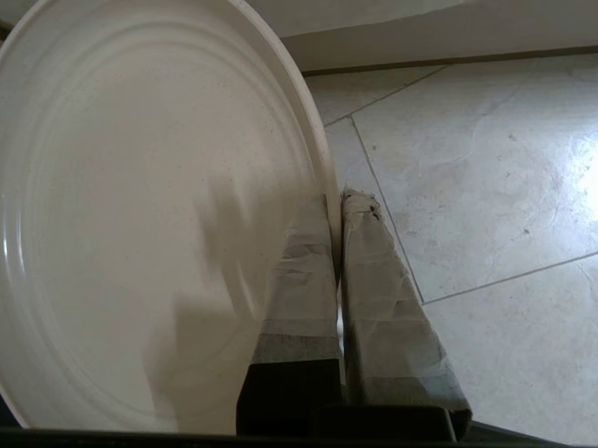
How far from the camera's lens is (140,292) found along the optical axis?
0.620 ft

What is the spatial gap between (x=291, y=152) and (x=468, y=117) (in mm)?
520

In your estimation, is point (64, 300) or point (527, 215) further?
point (527, 215)

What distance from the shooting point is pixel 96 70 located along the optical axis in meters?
0.18

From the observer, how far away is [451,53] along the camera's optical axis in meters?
0.54

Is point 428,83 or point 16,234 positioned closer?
point 16,234

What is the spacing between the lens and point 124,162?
0.19 m

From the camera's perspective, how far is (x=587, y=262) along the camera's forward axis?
0.54m

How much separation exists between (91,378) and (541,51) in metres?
0.61

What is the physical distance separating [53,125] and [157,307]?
100mm

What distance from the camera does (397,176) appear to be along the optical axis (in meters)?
0.63

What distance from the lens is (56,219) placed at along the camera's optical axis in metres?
0.20

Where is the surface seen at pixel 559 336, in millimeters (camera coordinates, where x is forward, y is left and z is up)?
(553, -365, -158)

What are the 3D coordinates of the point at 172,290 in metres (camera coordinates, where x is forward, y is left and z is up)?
(0.185, 0.058, -0.030)

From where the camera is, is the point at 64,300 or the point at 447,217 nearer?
the point at 64,300

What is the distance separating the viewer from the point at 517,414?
1.888ft

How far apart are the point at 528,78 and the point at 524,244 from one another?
234 mm

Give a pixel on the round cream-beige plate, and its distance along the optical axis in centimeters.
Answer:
(139, 211), 18.8 centimeters
